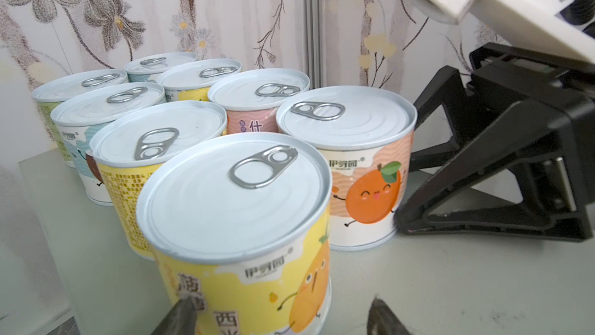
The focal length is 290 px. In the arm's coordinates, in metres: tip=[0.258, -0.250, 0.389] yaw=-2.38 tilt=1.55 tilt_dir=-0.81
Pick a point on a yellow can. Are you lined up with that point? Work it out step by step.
Yellow can: pixel (233, 211)
Spot straight below the gripper: (276, 311)
Offset right in the picture: about -0.014 m
Offset up in the picture: about 0.020 m
Picture right, in the arm's axes = (cos(yaw), sin(yaw)) = (cos(-2.38), sin(-2.38)) = (-0.724, -0.690)
Picture up, in the arm's axes = (-sin(yaw), cos(yaw)) = (0.690, -0.724)
Move = offset right * picture right + offset up * picture up = -0.014 * (-0.724, -0.690) + 0.020 * (0.690, -0.724) = (0.024, -0.005) m
New position = tip + move = (0.258, -0.250) + (0.024, -0.005) = (0.282, -0.255) m
Distance to move = sqrt(0.024^2 + (-0.005)^2) = 0.025 m
Lined up (within 0.02 m)? 0.025 >= 0.02, so no
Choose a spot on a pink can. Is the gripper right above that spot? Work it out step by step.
Pink can: pixel (250, 93)
Spot straight below the gripper: (276, 311)
Offset right in the picture: about -0.016 m
Offset up in the picture: about 0.137 m
Picture right, in the arm's axes = (cos(yaw), sin(yaw)) = (cos(-2.38), sin(-2.38)) = (-0.724, -0.690)
Picture up, in the arm's axes = (-sin(yaw), cos(yaw)) = (0.690, -0.724)
Move = offset right * picture right + offset up * picture up = -0.016 * (-0.724, -0.690) + 0.137 * (0.690, -0.724) = (0.106, -0.088) m
New position = tip + move = (0.258, -0.250) + (0.106, -0.088) = (0.364, -0.338) m
Distance to move = sqrt(0.106^2 + (-0.088)^2) = 0.138 m
Lined up (within 0.02 m)? 0.138 >= 0.02, so no
